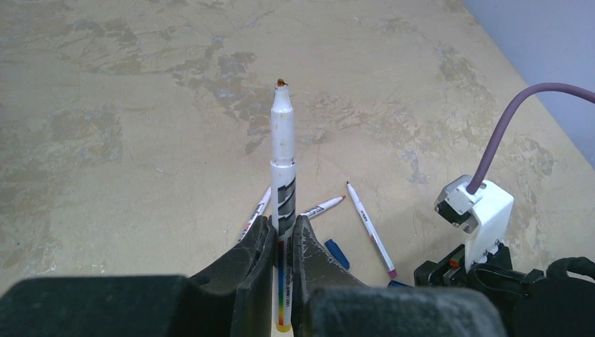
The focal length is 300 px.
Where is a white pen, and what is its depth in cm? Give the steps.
Pixel: (375, 238)
Edge pixels: (346, 181), (395, 277)
Apparent size = √((395 - 346)² + (277 - 181)²) = 108 px
Physical size ≈ 13.3 cm
Distance from the camera = focal length × physical size / apparent size = 300 × 13.3 / 108 = 36.9 cm
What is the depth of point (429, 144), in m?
0.474
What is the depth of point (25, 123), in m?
0.349
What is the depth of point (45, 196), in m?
0.323
